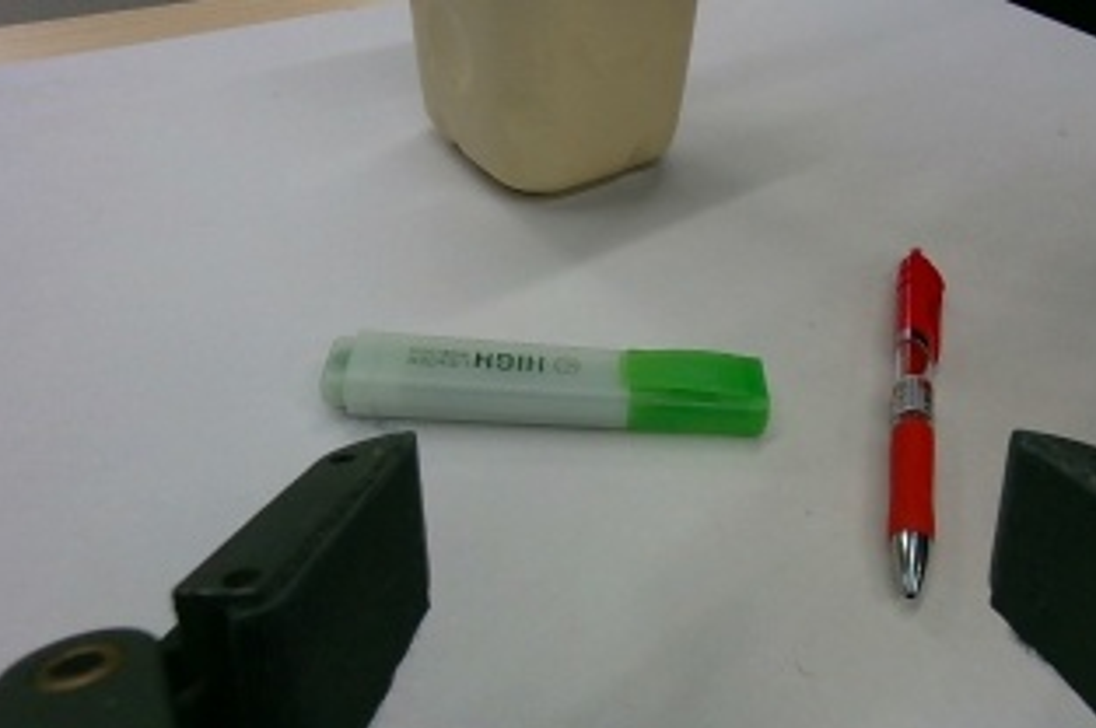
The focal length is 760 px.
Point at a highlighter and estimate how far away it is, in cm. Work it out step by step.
Location: (421, 376)
Opposite edges: (323, 371), (767, 396)
Size in the image = √((767 - 323)² + (396 - 371)²) = 445 px
Physical size ≈ 12.1 cm
Distance from the camera = focal length × physical size / size in the image = 760 × 12.1 / 445 = 20.7 cm
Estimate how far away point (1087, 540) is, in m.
0.08
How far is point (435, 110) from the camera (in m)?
0.29
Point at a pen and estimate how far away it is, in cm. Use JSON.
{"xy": [915, 285], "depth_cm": 26.1}
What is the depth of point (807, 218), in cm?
30.3
